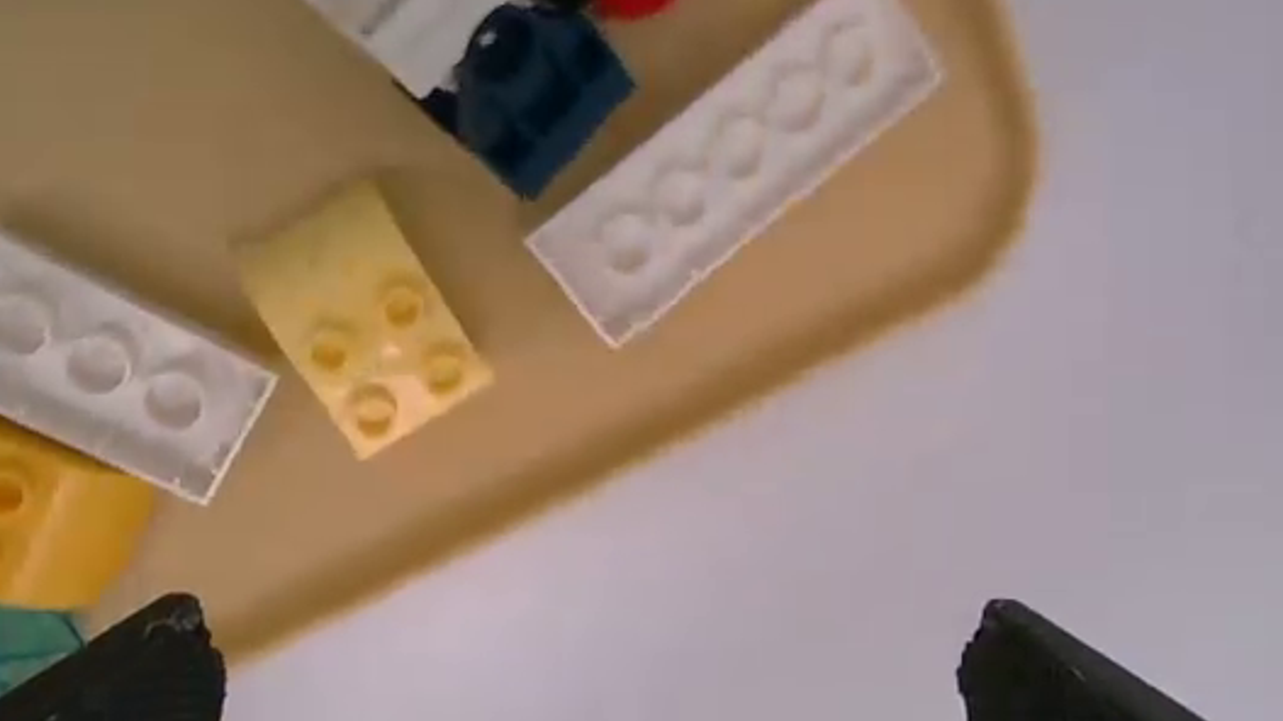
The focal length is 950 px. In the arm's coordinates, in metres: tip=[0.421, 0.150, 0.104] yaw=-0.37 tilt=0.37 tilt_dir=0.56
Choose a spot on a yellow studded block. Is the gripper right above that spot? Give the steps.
Yellow studded block: at (337, 283)
Where the gripper would land: (470, 396)
Offset right in the image ≈ -0.025 m
Offset up in the image ≈ 0.023 m
Image right, in the arm's axes = (cos(yaw), sin(yaw)) = (cos(-0.37), sin(-0.37)) = (0.932, -0.362)
Image up, in the arm's axes = (-sin(yaw), cos(yaw)) = (0.362, 0.932)
Move = offset right · image right + offset up · image up = -0.025 · (0.932, -0.362) + 0.023 · (0.362, 0.932) = (-0.015, 0.030) m
New position = tip + move = (0.421, 0.150) + (-0.015, 0.030) = (0.406, 0.180) m
Length of the move = √((-0.015)² + 0.030²) = 0.034 m
Lined up (within 0.02 m)? 0.034 ≥ 0.02, so no
